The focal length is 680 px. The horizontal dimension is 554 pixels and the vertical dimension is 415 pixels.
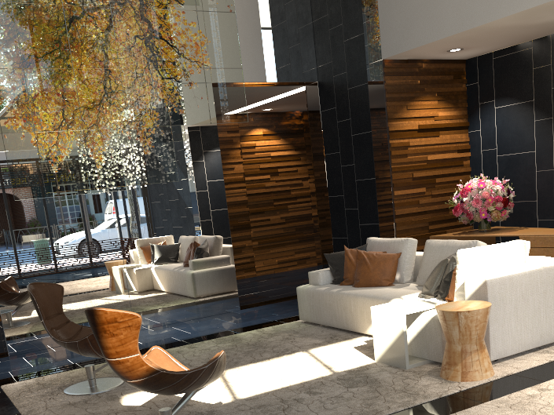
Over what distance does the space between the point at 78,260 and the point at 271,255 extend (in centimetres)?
502

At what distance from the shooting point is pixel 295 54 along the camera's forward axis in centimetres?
920

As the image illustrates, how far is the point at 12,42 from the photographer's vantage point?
666 cm

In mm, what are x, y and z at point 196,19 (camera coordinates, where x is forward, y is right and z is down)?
(7556, -821, -1909)

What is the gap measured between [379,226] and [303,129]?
4554 millimetres

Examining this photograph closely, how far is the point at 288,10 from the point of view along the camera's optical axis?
9180 mm

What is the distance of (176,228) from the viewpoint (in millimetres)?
8314

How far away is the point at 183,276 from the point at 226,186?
376cm

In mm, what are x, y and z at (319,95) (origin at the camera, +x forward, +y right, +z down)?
(9372, 569, -1448)

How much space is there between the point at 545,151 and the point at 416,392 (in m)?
4.37

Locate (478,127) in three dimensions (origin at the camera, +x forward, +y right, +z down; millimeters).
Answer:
(8659, 2517, -977)

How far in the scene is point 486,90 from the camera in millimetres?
8528

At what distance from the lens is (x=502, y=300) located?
16.3 ft

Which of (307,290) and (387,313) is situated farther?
(307,290)

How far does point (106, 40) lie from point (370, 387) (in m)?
4.39

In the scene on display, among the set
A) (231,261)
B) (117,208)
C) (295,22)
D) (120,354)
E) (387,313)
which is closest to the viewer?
(120,354)

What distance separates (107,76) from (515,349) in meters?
4.65

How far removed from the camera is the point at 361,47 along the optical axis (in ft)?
27.9

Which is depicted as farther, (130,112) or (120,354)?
(130,112)

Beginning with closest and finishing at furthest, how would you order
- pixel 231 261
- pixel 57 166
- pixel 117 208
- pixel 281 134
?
pixel 57 166 → pixel 117 208 → pixel 231 261 → pixel 281 134

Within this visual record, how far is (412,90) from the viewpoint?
835 centimetres

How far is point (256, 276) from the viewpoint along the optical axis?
39.7ft

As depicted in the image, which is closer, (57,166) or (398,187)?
(57,166)
